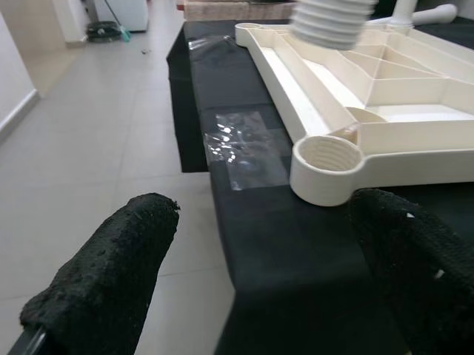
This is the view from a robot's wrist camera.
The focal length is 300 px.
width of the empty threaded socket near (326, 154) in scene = 5.1 cm
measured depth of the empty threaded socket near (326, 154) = 25.9 cm
